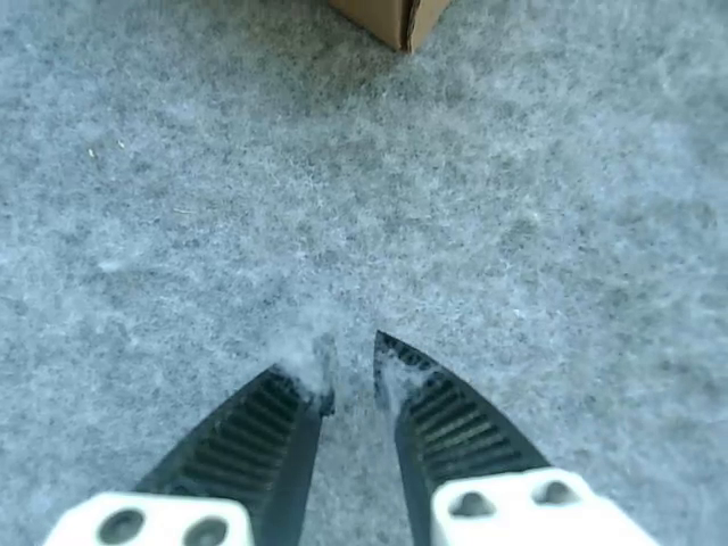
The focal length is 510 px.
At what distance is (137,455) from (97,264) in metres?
0.051

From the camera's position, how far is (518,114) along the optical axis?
0.129 metres

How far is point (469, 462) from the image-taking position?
88 millimetres

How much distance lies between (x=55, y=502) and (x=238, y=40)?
0.130m

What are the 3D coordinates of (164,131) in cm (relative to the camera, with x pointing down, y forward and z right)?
(-3.7, 13.7, -5.3)

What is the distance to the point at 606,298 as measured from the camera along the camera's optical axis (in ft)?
0.411

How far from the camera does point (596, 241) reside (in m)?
0.126

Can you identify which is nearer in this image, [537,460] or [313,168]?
[537,460]

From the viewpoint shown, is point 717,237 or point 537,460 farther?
point 717,237

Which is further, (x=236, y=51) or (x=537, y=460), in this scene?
(x=236, y=51)

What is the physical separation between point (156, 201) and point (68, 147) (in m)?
0.029

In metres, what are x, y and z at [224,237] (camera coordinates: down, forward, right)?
(-0.009, 0.134, -0.036)

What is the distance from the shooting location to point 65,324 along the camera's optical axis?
0.448 feet

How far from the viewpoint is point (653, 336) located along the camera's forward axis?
12.4 centimetres

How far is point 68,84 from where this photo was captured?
0.139 m

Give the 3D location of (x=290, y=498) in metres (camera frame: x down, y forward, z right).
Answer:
(0.042, 0.097, -0.014)

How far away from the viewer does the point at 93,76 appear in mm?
139

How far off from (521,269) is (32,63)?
5.60 inches

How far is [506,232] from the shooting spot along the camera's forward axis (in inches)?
5.04

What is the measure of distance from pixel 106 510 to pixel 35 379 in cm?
8.0

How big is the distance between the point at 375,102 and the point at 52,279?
3.83 inches
